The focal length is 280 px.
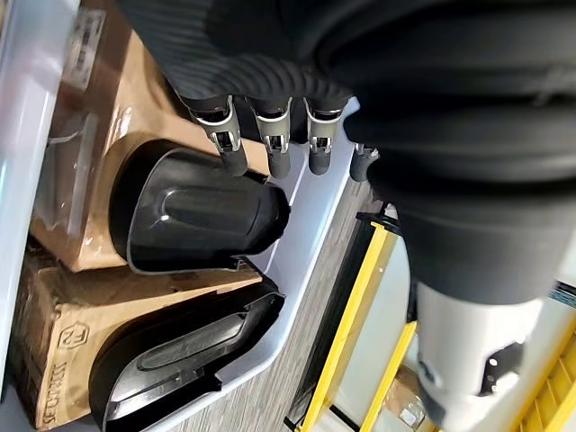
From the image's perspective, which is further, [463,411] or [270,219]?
[270,219]

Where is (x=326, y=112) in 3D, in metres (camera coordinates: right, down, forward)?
(0.016, -0.059, 0.137)

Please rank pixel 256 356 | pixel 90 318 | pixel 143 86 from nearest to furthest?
pixel 143 86 < pixel 90 318 < pixel 256 356

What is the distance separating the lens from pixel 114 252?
28.4 cm

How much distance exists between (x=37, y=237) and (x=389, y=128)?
1.210ft

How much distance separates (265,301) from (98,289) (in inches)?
9.20

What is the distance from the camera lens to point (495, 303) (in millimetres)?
57

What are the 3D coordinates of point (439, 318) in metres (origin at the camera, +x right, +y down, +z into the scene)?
(0.034, 0.020, 0.066)

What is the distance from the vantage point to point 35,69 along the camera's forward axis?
0.142 metres

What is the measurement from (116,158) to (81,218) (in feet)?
0.242

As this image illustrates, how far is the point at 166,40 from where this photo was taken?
7.4cm

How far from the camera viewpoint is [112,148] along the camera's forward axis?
0.753 ft

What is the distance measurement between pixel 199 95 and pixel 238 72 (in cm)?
2.4

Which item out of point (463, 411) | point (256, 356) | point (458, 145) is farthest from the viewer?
point (256, 356)

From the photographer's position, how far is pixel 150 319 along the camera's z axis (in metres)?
0.327

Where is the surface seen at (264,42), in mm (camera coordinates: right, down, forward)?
(-7, -46, 69)

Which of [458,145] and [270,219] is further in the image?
[270,219]

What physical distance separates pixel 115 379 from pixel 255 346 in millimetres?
246

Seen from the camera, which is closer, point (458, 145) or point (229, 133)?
point (458, 145)

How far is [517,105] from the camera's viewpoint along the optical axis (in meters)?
0.043

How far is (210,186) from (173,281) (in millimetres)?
134

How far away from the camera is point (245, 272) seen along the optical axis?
1.490 feet

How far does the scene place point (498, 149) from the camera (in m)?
0.045
